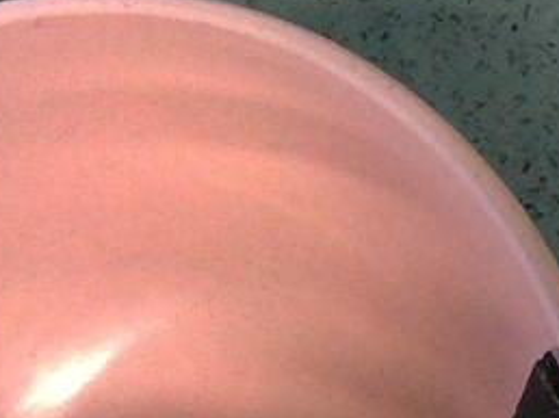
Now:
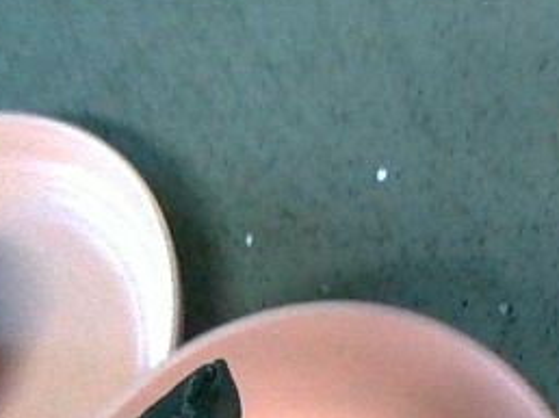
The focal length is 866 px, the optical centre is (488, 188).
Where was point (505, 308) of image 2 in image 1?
hidden
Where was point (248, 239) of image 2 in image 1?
hidden
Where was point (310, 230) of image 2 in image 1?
hidden
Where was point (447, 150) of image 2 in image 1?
out of view
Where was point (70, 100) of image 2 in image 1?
out of view
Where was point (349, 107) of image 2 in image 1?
out of view
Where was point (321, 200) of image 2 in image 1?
out of view
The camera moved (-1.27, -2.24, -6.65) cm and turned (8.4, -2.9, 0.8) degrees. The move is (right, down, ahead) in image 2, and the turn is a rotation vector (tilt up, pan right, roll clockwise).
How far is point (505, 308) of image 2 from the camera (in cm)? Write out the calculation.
Same point in image 1: hidden, so can't triangulate
Estimated depth ~ 26.2 cm
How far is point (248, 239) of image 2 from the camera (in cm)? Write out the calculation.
Same point in image 1: hidden, so can't triangulate
Estimated depth ~ 29.2 cm
